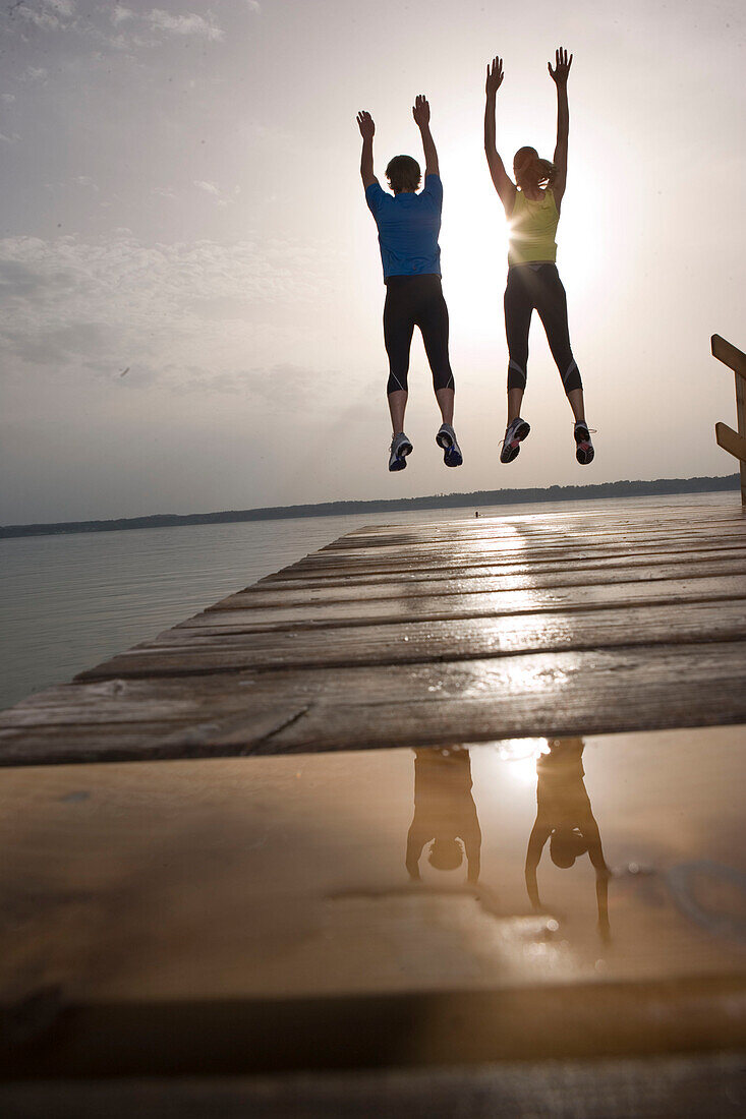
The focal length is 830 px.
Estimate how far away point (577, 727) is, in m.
1.36
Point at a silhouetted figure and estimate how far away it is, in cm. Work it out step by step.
Location: (534, 261)
Endpoints: (501, 60), (581, 463)
Apparent size = √((581 − 501)² + (463 − 60)²) = 411 px
Real size ≈ 212.1 cm
Distance from the camera = focal length × real size ÷ apparent size = 830 × 212.1 ÷ 411 = 428.3 cm
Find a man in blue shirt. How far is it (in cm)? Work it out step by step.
Location: (411, 276)
Endpoints: (418, 94), (448, 463)
Apparent size = √((448 − 418)² + (463 − 94)²) = 370 px
Real size ≈ 189.9 cm
Distance from the camera = focal length × real size ÷ apparent size = 830 × 189.9 ÷ 370 = 426.0 cm
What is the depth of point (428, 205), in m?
4.28
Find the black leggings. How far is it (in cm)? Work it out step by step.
Location: (549, 313)
Endpoints: (527, 264), (566, 392)
Apparent size = √((566 − 527)² + (392 − 264)²) = 134 px
Real size ≈ 68.8 cm
Distance from the camera = focal length × real size ÷ apparent size = 830 × 68.8 ÷ 134 = 426.1 cm
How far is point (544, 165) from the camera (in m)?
4.26
